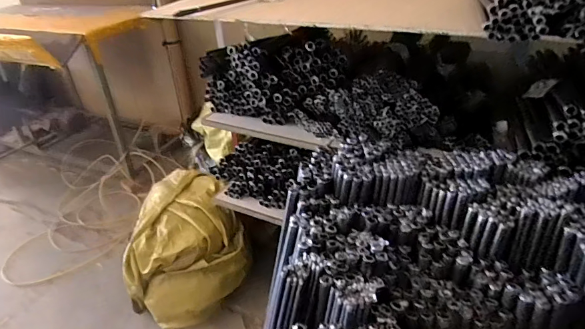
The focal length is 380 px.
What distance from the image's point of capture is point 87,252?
182.6cm

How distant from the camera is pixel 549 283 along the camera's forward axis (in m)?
0.747

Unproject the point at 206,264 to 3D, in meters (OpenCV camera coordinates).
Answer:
(-0.342, 0.395, 1.493)

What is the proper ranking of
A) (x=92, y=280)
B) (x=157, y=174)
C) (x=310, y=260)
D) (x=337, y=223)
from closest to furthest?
1. (x=310, y=260)
2. (x=337, y=223)
3. (x=92, y=280)
4. (x=157, y=174)

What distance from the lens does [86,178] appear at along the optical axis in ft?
7.896

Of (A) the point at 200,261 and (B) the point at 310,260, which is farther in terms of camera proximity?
(A) the point at 200,261

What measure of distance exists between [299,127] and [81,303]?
4.128 ft

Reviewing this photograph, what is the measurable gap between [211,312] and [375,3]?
1.512 metres

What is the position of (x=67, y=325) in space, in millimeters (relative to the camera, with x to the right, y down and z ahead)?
(-926, 664, 1530)

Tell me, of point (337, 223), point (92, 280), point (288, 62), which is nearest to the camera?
point (337, 223)

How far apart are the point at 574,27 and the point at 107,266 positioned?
1.876m

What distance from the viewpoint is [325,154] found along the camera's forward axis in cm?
103.7

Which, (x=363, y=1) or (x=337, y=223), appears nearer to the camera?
(x=337, y=223)

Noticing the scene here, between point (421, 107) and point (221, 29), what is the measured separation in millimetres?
702

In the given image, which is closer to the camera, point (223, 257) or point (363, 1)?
point (223, 257)

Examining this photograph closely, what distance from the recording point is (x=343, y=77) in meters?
1.083

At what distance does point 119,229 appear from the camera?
6.574 feet

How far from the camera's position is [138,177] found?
217.3 centimetres

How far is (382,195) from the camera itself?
91.7cm

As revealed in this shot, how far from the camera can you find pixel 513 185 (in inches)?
33.61

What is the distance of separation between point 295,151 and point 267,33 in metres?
0.433

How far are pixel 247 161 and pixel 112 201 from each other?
3.528 ft

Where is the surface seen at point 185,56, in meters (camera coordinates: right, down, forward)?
(-0.667, -0.674, 2.310)
